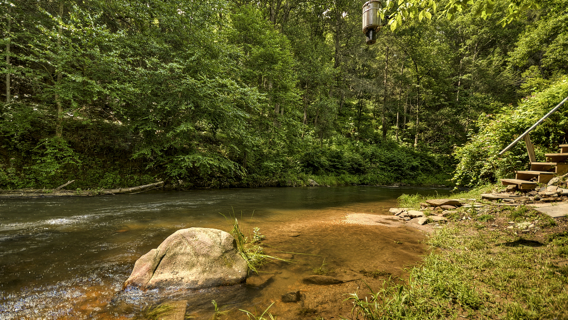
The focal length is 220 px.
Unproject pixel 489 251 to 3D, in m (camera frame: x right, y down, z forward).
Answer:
(2.80, 1.24, 3.03)

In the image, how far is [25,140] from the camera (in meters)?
9.70

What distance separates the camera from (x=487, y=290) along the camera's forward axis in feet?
6.88

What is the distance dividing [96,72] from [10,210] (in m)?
6.45

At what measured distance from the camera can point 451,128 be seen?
72.5ft

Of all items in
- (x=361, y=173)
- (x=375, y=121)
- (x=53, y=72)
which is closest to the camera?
(x=53, y=72)

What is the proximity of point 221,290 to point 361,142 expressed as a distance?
22.4m

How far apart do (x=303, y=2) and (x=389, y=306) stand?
26200mm

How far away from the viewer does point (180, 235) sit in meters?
3.13

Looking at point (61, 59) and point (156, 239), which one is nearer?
point (156, 239)

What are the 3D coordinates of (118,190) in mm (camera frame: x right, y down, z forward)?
(-7325, 1347, 9852)

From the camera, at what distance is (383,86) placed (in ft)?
77.5

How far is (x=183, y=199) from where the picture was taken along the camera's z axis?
8.88 m

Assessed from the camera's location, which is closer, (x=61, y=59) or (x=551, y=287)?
(x=551, y=287)

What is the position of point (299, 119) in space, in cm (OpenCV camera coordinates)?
(151, -397, 2197)

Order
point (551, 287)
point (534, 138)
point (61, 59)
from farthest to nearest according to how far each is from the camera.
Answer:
point (61, 59), point (534, 138), point (551, 287)

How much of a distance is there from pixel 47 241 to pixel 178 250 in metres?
3.12

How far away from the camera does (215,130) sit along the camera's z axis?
41.3ft

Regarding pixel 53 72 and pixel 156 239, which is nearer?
pixel 156 239

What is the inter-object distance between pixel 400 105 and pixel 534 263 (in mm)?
26178

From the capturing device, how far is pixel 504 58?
21500mm

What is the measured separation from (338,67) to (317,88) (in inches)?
133

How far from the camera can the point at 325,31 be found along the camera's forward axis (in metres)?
26.2
